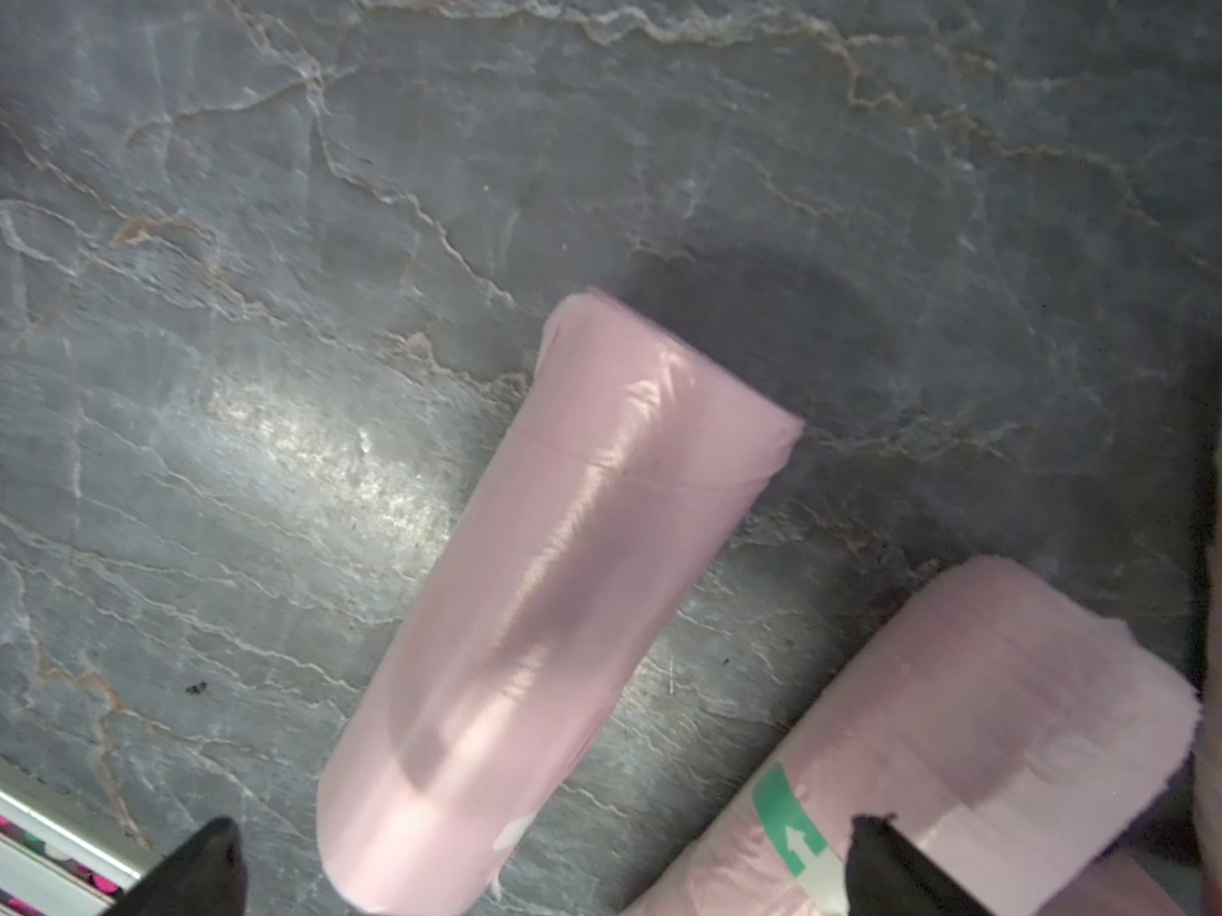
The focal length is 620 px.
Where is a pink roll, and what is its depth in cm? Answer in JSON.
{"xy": [641, 452], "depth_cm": 9.8}
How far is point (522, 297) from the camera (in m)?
0.13
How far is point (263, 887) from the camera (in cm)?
19.0
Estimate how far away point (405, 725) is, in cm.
12.0
